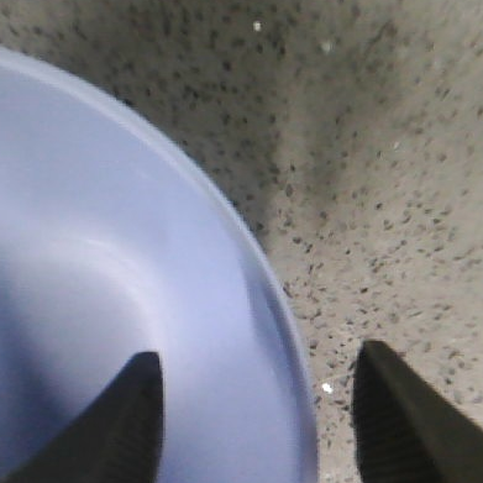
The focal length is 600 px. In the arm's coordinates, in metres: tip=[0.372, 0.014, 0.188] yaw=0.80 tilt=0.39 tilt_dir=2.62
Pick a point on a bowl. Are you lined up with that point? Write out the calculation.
Bowl: at (47, 315)
Going straight down, the gripper lands at: (266, 388)
Offset right in the picture ≈ -0.066 m
Offset up in the picture ≈ 0.009 m
Picture right, in the arm's axes = (cos(yaw), sin(yaw)) = (cos(0.80), sin(0.80)) = (0.697, 0.717)
Picture up, in the arm's axes = (-sin(yaw), cos(yaw)) = (-0.717, 0.697)
Move = offset right * picture right + offset up * picture up = -0.066 * (0.697, 0.717) + 0.009 * (-0.717, 0.697) = (-0.052, -0.041) m
New position = tip + move = (0.372, 0.014) + (-0.052, -0.041) = (0.320, -0.027) m
Length of the move = sqrt((-0.052)^2 + (-0.041)^2) = 0.066 m
Lined up (within 0.02 m)? 0.066 >= 0.02, so no
